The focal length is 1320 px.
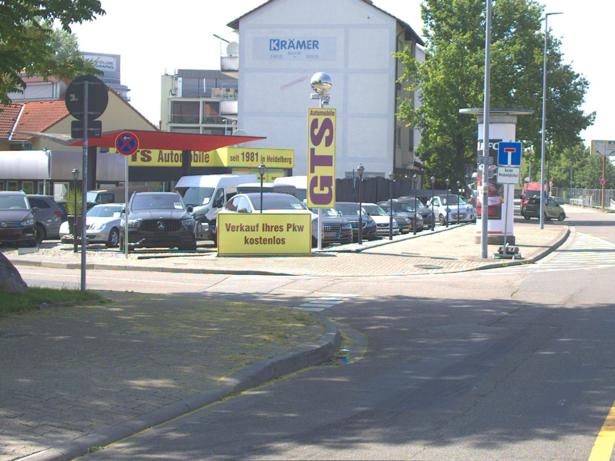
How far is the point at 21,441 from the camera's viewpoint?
27.7 ft

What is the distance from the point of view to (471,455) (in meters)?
8.33

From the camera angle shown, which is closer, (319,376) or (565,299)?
(319,376)

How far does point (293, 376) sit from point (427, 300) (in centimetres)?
825

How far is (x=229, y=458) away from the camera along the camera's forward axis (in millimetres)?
8277

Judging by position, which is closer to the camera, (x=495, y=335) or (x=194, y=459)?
(x=194, y=459)

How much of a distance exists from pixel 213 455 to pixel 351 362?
5247mm

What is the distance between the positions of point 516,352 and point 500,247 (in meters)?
26.2

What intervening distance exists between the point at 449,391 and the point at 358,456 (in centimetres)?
286

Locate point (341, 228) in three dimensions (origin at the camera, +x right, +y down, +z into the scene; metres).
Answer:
(1.05, -0.07, 41.07)

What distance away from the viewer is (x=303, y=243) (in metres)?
33.5

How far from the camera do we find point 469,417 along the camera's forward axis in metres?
9.76

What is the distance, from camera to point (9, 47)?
17.7m

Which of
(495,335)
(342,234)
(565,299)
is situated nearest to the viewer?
(495,335)

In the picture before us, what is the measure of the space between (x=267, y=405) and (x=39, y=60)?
11404mm

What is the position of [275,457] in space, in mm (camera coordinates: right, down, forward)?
(-201, 1421, 8304)

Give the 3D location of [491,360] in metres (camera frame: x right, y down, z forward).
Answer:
(1.85, 1.30, 13.23)

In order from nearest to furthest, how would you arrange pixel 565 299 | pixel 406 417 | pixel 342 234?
pixel 406 417 → pixel 565 299 → pixel 342 234

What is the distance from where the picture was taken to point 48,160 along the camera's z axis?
58.9 meters

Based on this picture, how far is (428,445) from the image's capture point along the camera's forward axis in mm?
8650

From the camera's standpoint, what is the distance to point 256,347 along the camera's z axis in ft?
42.6

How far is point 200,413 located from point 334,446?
162 cm

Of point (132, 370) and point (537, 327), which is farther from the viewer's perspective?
point (537, 327)
